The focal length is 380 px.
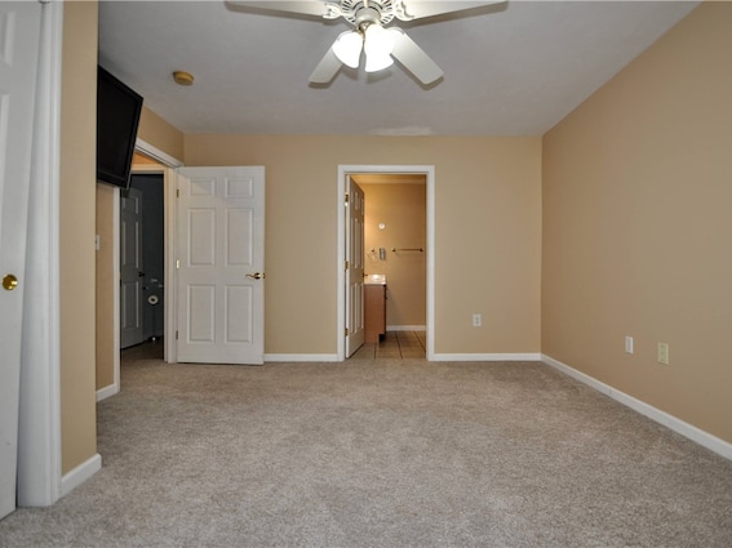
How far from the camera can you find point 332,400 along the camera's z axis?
2796mm

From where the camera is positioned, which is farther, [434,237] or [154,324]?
[154,324]

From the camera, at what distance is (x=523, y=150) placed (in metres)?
3.98

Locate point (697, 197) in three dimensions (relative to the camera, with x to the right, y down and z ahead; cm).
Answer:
(180, -41, 200)

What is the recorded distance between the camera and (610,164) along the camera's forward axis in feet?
9.11

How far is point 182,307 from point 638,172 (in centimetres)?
407

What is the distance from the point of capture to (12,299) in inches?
58.0

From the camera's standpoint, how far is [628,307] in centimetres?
259

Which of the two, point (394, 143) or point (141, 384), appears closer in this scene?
point (141, 384)

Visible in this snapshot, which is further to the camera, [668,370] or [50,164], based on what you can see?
[668,370]

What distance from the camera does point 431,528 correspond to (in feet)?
4.50

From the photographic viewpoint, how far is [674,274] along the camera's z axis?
7.11 ft

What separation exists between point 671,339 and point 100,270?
12.9 feet

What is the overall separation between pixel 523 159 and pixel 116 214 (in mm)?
3799

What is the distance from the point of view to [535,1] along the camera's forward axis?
77.4 inches

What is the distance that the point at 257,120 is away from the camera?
3.68m

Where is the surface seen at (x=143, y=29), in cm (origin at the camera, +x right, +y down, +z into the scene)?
(-128, -142, 229)

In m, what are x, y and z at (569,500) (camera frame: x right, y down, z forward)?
(0.82, 0.91, 1.51)

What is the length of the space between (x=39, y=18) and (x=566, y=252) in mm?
3730

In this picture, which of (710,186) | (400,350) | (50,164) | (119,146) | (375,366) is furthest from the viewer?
(400,350)

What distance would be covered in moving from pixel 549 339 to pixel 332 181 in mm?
2755

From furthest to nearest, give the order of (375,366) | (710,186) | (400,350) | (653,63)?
(400,350)
(375,366)
(653,63)
(710,186)

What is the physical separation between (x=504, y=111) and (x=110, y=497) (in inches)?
145
